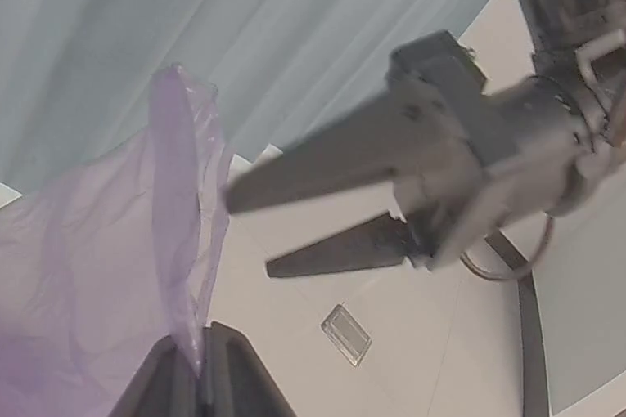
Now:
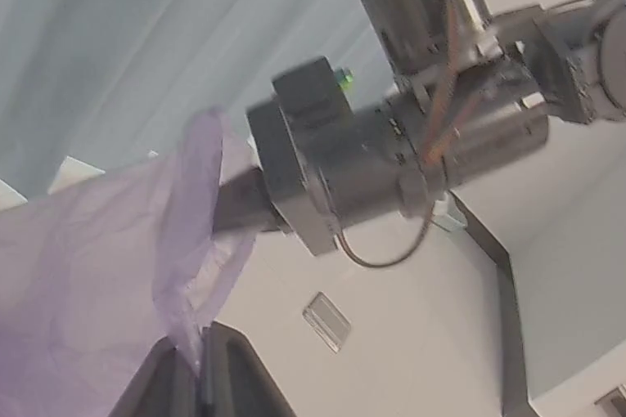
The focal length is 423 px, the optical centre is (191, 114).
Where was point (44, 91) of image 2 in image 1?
[65, 102]
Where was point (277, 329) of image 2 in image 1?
[295, 342]
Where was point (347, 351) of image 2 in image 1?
[366, 365]
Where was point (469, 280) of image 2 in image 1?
[488, 292]
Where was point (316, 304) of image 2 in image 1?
[334, 317]
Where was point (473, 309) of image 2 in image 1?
[493, 321]
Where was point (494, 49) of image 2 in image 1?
moved
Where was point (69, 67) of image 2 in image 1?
[89, 78]
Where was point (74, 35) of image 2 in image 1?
[95, 46]
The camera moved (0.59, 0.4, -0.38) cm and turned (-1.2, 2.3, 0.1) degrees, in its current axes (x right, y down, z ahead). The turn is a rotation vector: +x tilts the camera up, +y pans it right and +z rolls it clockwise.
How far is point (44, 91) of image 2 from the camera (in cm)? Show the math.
Same point in image 1: (65, 102)
Lens distortion: small
Corrected for the turn = (65, 102) rotated by (1.2, -2.3, -0.1) degrees = (46, 93)
Disparity in x = 46 − 44 = 2 px, too small to triangulate
Depth by eye ≈ 53.5 cm
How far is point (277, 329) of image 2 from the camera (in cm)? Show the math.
Same point in image 1: (295, 342)
Lens distortion: too large to triangulate
Depth by eye ≈ 75.9 cm
